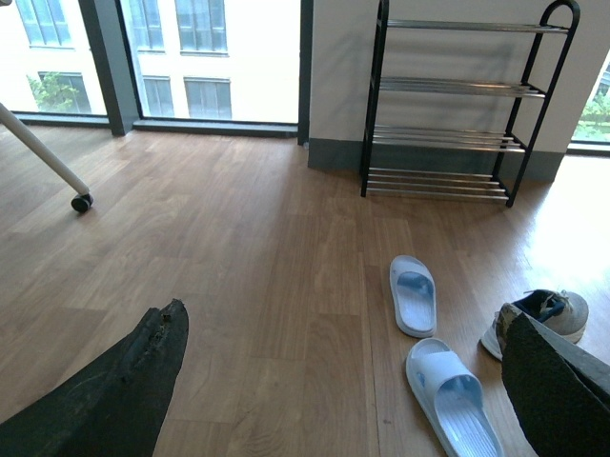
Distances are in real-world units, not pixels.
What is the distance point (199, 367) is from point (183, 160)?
1.076m

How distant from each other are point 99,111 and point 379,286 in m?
1.845

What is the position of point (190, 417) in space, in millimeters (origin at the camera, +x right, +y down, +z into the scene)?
(-189, 303, 620)

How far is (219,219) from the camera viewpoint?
1.151 m

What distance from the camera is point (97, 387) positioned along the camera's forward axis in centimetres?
6.9

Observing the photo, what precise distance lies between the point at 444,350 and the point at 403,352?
7.6 centimetres

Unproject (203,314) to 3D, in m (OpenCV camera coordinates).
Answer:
(-0.216, 0.174, 0.807)

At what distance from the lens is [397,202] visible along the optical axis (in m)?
1.218

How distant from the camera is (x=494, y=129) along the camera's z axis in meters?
1.337

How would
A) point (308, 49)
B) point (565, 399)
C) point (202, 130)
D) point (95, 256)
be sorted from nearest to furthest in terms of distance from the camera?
point (565, 399)
point (95, 256)
point (308, 49)
point (202, 130)

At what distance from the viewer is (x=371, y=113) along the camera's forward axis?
3.739 feet

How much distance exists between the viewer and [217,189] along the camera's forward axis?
52.22 inches

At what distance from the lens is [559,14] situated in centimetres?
109.3

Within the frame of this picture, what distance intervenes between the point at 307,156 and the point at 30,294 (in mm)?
1065

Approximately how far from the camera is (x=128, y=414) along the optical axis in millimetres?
75

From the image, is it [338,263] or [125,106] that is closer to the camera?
[338,263]

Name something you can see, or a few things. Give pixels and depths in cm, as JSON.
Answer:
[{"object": "caster", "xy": [82, 202], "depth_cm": 121.7}]

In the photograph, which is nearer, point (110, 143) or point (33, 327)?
point (33, 327)
